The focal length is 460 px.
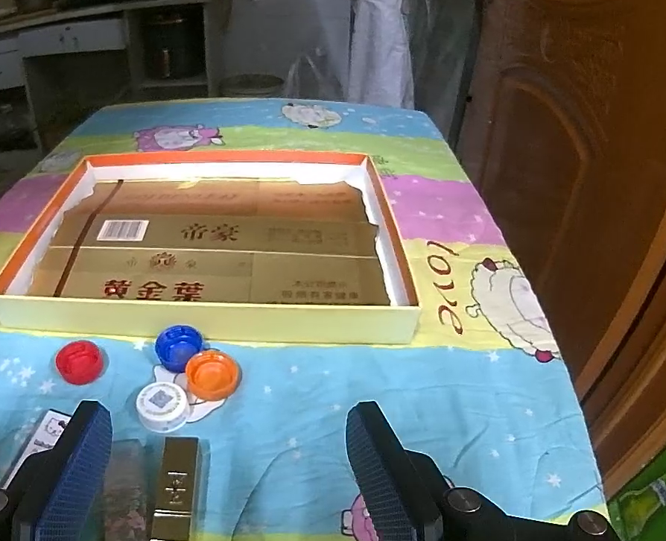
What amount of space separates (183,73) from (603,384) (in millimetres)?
1807

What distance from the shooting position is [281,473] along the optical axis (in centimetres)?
22.5

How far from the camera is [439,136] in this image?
2.091 feet

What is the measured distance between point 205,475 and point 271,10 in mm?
2218

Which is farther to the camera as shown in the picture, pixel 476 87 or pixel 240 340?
pixel 476 87

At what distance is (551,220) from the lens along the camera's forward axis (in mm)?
782

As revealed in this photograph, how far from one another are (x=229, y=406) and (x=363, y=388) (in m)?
0.081

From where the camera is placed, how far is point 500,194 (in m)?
1.033

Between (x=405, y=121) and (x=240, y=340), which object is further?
(x=405, y=121)

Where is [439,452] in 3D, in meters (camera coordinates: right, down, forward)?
(0.065, 0.102, 0.246)

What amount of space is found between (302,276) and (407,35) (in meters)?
1.423

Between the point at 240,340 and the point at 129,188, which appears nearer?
the point at 240,340

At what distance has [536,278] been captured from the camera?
0.837 meters

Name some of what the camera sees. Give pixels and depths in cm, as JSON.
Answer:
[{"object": "cartoon-print cloth", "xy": [465, 412], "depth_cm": 26.9}, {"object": "shallow box tray", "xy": [197, 319], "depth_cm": 27.8}, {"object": "gold bar", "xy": [176, 494], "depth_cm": 19.1}, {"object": "patterned stick", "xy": [127, 516], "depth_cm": 17.5}]

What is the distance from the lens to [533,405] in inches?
10.97

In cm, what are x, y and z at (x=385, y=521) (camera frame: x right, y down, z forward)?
(1.3, 5.1, 8.6)

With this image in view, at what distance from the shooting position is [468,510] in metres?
0.076

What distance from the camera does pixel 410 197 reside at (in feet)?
1.555
